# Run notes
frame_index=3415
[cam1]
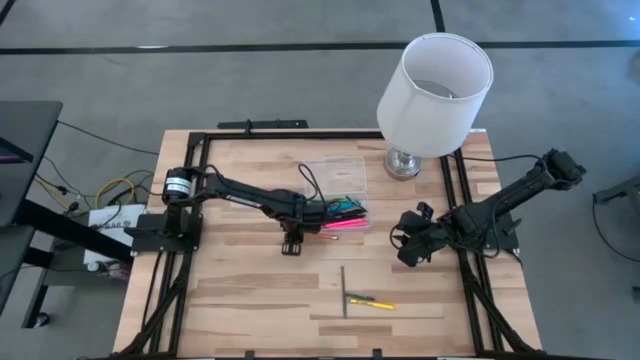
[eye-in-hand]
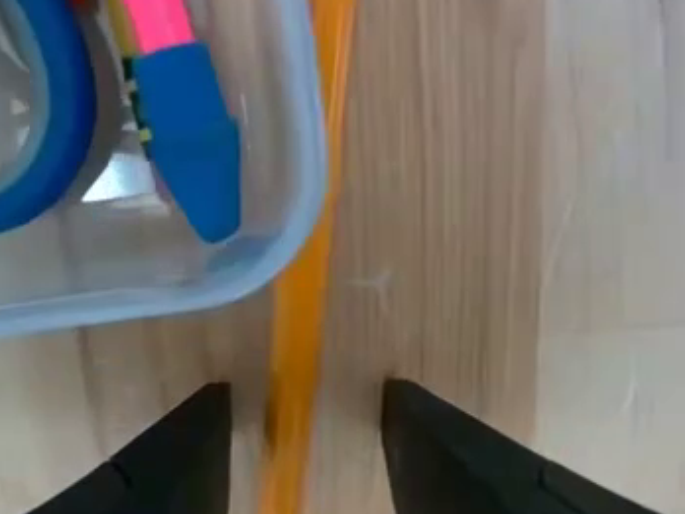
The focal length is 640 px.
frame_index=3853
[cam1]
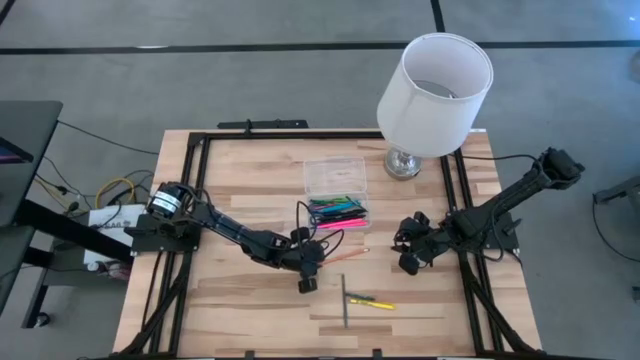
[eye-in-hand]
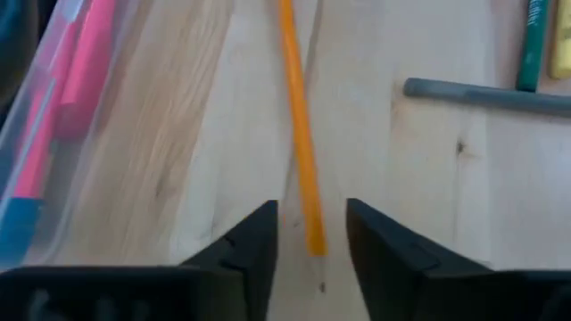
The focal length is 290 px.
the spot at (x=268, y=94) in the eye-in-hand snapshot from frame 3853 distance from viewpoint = 140 millimeters
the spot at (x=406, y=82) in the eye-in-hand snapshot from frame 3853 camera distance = 142 millimeters
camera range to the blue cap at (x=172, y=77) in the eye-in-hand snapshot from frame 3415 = 80 millimeters
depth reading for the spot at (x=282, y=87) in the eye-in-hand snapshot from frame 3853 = 141 millimeters
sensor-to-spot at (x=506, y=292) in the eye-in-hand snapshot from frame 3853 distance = 38 millimeters
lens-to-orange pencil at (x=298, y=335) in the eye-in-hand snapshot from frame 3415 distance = 102 millimeters
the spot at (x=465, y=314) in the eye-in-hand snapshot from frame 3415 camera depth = 105 millimeters
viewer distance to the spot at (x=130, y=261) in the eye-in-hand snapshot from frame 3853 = 117 millimeters
